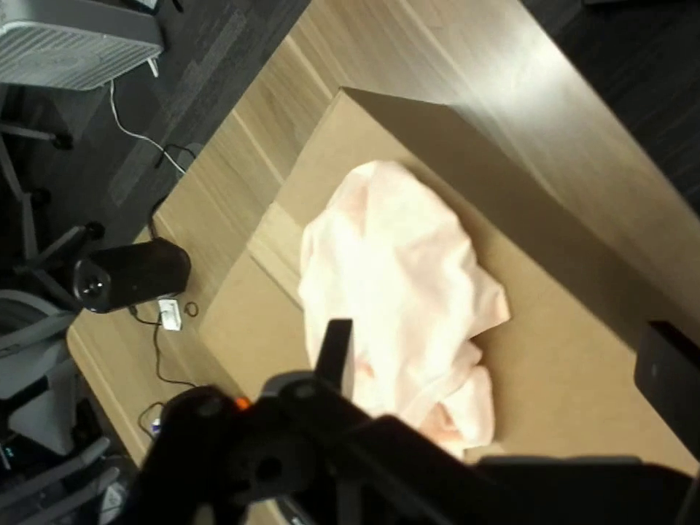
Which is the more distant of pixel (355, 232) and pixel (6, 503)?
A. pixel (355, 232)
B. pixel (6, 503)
B. pixel (6, 503)

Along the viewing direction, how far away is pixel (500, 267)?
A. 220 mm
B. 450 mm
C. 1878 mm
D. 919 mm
B. 450 mm

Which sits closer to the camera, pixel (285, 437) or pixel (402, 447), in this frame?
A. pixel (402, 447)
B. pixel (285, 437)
A. pixel (402, 447)

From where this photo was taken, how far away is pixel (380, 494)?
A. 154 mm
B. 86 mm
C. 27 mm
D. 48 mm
B. 86 mm

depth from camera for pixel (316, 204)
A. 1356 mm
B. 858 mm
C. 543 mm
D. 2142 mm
C. 543 mm

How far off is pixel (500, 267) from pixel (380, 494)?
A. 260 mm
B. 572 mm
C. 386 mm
C. 386 mm

